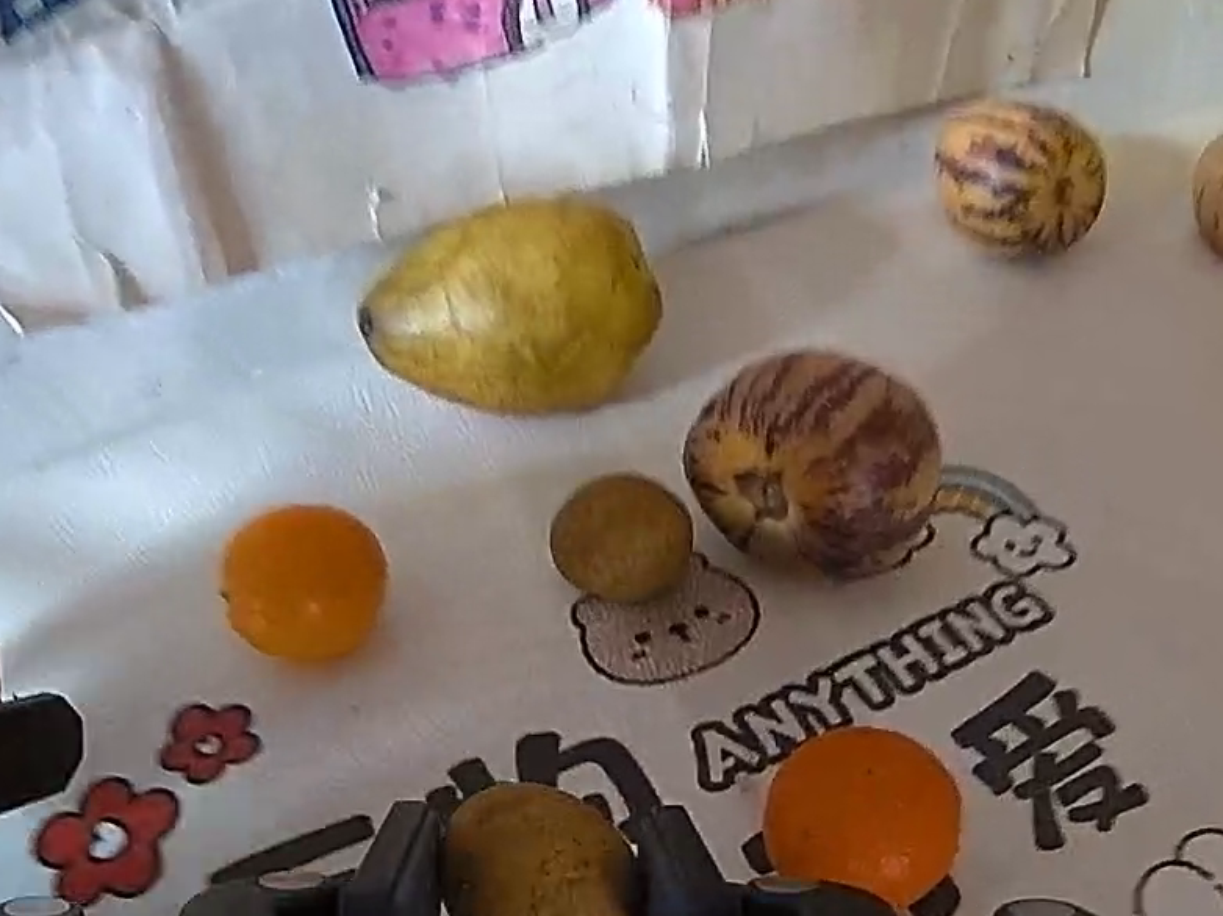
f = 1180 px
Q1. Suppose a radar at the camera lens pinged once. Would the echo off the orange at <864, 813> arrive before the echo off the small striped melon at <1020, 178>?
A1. Yes.

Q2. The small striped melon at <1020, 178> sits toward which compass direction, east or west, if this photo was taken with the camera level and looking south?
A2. West.

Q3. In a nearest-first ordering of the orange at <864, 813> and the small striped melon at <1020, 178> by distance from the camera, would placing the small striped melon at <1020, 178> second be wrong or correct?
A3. Correct.

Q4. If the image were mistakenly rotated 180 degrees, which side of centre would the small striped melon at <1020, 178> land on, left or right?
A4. Left.

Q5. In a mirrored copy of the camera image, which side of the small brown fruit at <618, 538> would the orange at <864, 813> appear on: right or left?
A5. Left.

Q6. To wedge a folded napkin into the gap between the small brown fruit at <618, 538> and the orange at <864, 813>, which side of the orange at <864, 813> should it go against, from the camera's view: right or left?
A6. Left.

